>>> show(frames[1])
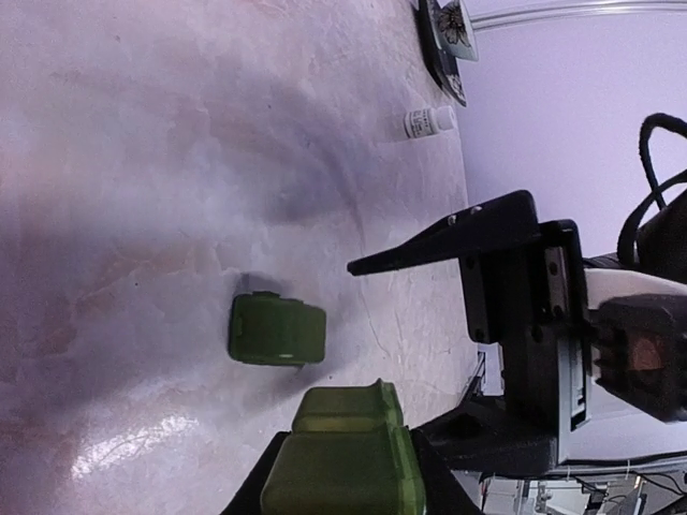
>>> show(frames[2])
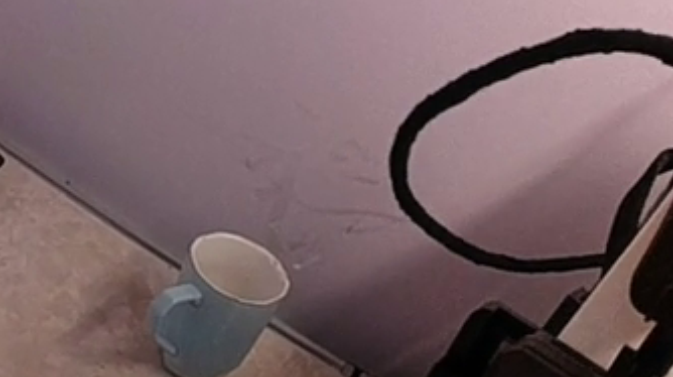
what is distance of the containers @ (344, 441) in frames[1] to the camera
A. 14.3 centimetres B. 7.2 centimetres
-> B
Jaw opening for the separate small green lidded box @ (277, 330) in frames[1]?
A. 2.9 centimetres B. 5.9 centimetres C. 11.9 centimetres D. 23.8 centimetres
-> A
